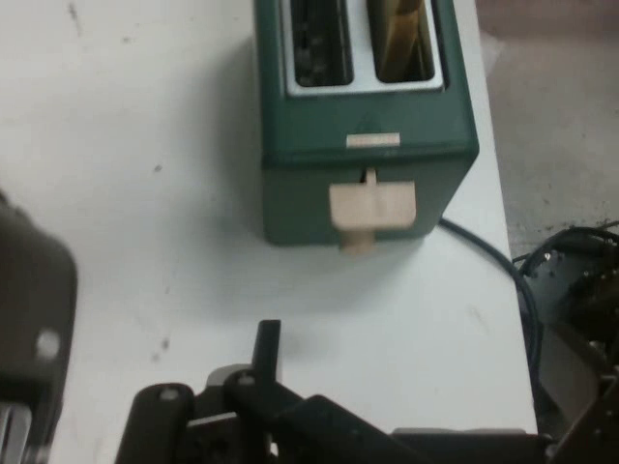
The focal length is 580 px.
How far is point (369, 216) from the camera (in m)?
0.36
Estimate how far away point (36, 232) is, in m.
0.45
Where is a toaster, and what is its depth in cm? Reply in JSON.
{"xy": [367, 136], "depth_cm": 34.9}
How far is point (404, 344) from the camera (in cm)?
46.6
